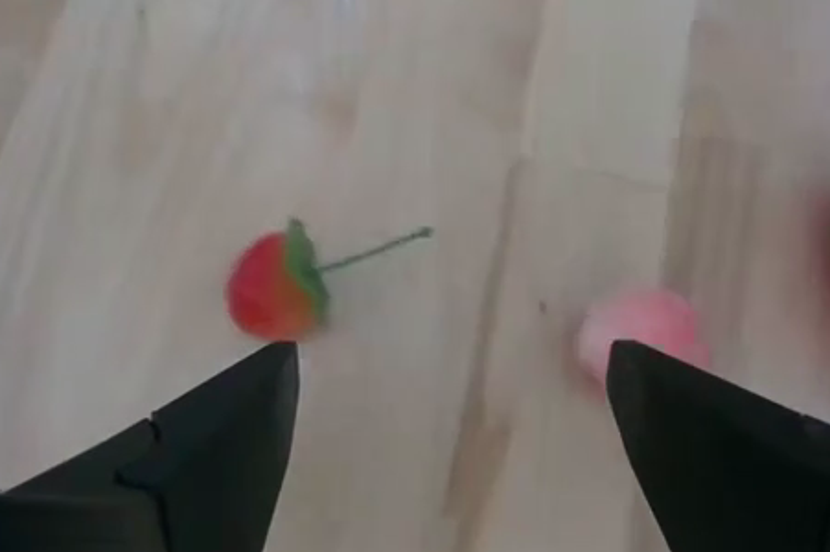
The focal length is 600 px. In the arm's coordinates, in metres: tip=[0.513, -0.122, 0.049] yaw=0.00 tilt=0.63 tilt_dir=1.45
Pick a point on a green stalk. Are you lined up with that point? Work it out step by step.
Green stalk: pixel (304, 260)
Where the gripper would land, going straight down: (426, 391)
Error right in the picture ≈ -0.031 m
Error up in the picture ≈ 0.030 m
Picture right, in the arm's axes = (cos(yaw), sin(yaw)) = (cos(0.00), sin(0.00)) = (1.000, 0.000)
Picture up, in the arm's axes = (-sin(yaw), cos(yaw)) = (0.000, 1.000)
Move = error right × picture right + error up × picture up = -0.031 × (1.000, 0.000) + 0.030 × (0.000, 1.000) = (-0.031, 0.030) m
Target = tip + move = (0.513, -0.122) + (-0.031, 0.030) = (0.482, -0.092) m
Length of the move = √((-0.031)² + 0.030²) = 0.043 m
Lined up (within 0.02 m)? 0.043 ≥ 0.02, so no
